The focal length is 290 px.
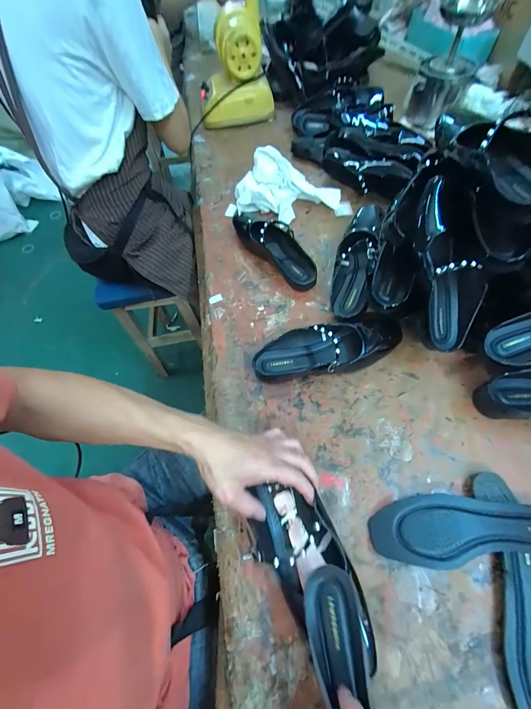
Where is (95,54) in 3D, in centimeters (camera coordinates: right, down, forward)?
(-28.6, -50.3, 49.5)

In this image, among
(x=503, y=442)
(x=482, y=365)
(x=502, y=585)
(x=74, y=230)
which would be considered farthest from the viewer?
(x=74, y=230)

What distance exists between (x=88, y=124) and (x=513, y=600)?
95.6cm

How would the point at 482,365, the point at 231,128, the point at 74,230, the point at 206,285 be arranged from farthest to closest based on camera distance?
the point at 231,128, the point at 74,230, the point at 206,285, the point at 482,365

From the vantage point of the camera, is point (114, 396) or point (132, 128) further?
point (132, 128)

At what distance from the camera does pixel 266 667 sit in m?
0.320

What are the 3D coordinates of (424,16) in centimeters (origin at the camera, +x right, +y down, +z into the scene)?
(53.0, -112.5, 98.3)

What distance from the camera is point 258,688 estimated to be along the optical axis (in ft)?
1.021

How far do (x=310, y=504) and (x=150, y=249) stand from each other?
638 millimetres

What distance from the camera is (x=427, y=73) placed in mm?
757

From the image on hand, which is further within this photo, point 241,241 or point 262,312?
point 241,241

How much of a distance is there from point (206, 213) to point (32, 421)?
570 millimetres

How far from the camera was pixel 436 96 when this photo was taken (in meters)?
0.783

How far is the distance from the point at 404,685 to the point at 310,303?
0.511 metres

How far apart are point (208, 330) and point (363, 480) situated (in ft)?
1.173

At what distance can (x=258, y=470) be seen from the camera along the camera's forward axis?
0.342 meters

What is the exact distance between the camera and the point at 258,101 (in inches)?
33.05

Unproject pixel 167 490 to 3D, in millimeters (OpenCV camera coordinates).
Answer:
(-162, 225, 488)

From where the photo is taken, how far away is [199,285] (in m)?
0.621

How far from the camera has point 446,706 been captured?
0.979ft

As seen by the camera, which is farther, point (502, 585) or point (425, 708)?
point (502, 585)

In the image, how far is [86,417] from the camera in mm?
338

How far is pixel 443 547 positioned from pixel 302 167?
82.8 centimetres
